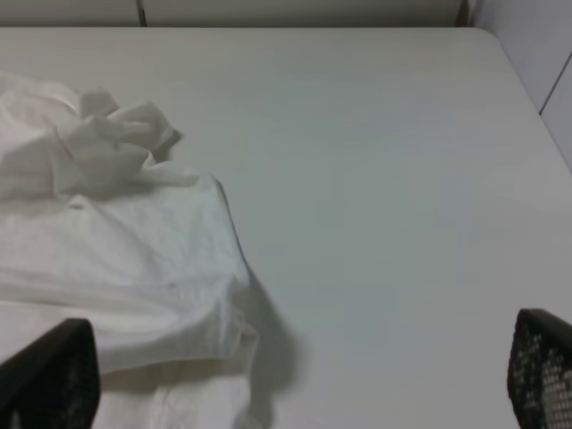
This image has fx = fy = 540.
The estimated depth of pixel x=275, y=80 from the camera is 62.1cm.
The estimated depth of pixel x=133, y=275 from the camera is 42.3cm.
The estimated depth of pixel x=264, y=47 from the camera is 66.6cm.
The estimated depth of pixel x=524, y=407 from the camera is 11.5cm.
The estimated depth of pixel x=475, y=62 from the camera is 65.4cm.
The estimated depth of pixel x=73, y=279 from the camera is 41.8cm.
